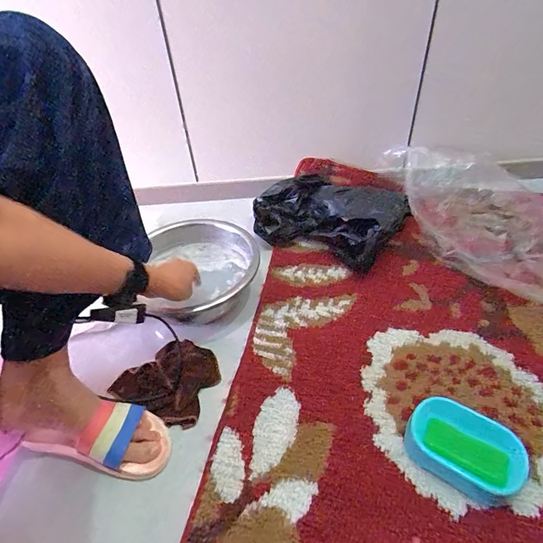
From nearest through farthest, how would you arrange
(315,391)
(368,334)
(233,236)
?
(315,391) → (368,334) → (233,236)

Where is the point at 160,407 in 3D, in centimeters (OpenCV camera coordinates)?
(-18.2, 22.3, 59.4)

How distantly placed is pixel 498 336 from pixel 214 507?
1.847 feet

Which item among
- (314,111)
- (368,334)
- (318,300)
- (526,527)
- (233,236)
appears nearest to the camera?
(526,527)

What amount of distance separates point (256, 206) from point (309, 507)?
67.9 cm

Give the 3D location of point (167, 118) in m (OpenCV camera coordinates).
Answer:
(-0.273, -0.402, 0.945)

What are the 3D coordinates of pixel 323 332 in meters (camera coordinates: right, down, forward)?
(0.101, 0.118, 0.694)

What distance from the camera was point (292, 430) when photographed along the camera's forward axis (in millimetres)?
561

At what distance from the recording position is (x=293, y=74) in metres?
1.036

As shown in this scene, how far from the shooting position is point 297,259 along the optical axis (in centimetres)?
88.1

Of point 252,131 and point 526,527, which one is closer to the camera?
point 526,527

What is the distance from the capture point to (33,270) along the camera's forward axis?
36.5 cm

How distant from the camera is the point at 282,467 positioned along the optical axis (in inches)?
20.56

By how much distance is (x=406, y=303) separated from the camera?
2.441 ft

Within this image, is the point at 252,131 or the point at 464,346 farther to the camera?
the point at 252,131

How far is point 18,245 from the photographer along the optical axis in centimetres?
34.8

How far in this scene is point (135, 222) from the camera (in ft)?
1.801

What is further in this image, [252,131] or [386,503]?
[252,131]

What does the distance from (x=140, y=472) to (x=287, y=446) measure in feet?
0.709

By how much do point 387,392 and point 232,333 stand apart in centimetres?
30.3

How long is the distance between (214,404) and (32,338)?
0.288 meters

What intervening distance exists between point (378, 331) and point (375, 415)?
168 millimetres

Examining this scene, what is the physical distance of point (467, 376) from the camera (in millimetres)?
610
